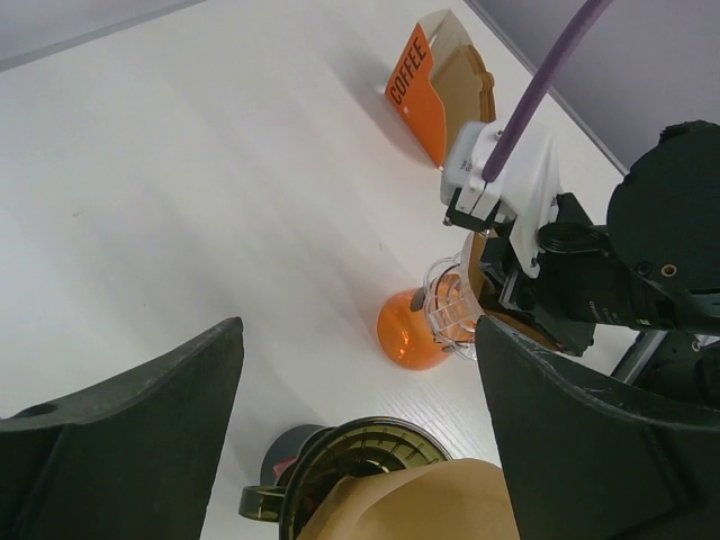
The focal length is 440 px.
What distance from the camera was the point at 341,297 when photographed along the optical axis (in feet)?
1.580

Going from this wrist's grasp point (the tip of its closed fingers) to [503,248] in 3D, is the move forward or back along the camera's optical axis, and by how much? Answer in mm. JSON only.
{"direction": "forward", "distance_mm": 100}

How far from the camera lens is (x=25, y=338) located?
383 mm

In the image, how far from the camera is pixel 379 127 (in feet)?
1.871

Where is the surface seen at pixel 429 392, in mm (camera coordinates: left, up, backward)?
(-71, -129, -479)

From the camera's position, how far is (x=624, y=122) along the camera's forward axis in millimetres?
721

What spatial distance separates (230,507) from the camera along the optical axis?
1.275 feet

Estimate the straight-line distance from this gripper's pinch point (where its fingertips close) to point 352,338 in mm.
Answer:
326

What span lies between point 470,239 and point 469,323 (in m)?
0.065

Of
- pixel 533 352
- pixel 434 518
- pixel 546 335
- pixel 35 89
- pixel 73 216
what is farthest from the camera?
pixel 35 89

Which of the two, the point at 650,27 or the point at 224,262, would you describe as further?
the point at 650,27

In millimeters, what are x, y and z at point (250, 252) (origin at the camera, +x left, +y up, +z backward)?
(121, 22, -468)

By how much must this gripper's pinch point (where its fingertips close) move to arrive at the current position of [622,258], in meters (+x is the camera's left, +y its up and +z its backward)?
(-0.100, 0.024, -0.016)

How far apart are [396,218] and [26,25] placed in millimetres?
440

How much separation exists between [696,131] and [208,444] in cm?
18.4

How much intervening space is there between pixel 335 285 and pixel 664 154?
1.187 feet

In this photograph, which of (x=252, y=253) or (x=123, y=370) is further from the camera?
(x=252, y=253)

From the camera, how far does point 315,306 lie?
470mm

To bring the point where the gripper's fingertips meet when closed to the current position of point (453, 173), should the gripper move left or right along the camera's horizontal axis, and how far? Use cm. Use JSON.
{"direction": "right", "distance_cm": 4.4}

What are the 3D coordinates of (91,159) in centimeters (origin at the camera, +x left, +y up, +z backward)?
(28.1, 11.8, -44.9)

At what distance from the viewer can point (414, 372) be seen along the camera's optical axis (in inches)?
18.93

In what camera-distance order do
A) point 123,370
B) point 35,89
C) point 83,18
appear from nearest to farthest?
1. point 123,370
2. point 35,89
3. point 83,18

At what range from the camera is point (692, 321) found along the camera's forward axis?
19.1 cm

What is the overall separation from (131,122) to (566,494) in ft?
1.735

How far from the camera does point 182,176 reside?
1.547 ft

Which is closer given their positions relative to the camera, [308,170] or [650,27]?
[308,170]
